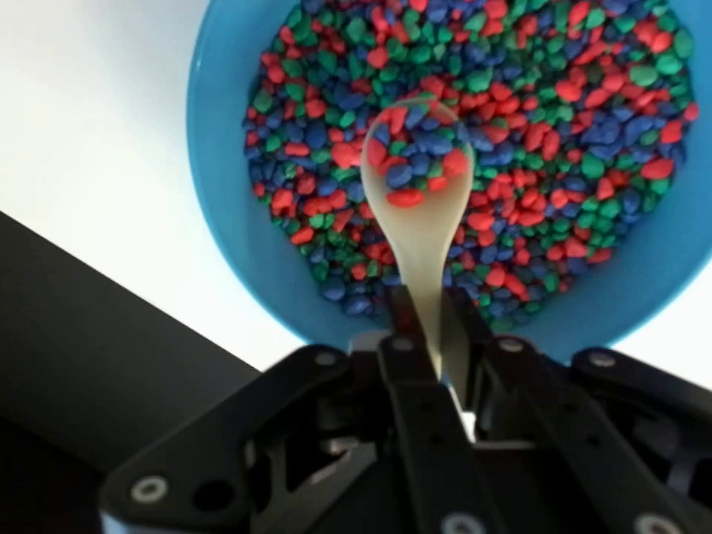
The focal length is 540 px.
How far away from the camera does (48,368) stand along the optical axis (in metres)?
0.583

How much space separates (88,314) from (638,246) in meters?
0.479

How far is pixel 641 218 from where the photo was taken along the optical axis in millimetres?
199

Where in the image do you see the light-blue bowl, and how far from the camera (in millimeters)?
(224, 149), 193 millimeters

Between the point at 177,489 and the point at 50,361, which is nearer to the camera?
the point at 177,489

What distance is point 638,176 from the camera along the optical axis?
19.2cm

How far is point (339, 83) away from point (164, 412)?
51.5 cm

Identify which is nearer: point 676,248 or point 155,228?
point 676,248

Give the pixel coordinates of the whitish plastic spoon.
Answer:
(419, 237)

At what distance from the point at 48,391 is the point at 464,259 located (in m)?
0.591

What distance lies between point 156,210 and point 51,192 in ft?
0.186

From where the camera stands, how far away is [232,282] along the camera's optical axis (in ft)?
0.925

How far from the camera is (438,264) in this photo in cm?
16.2

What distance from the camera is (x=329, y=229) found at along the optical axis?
0.223 metres

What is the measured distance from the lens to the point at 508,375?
119 millimetres

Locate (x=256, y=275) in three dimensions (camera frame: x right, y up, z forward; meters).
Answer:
(-0.038, -0.003, 0.205)

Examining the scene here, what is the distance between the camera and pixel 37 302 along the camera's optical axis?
0.507 metres

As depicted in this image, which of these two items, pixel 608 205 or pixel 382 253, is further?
pixel 382 253

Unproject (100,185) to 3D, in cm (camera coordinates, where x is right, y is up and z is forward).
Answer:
(-12.8, 4.1, 26.6)
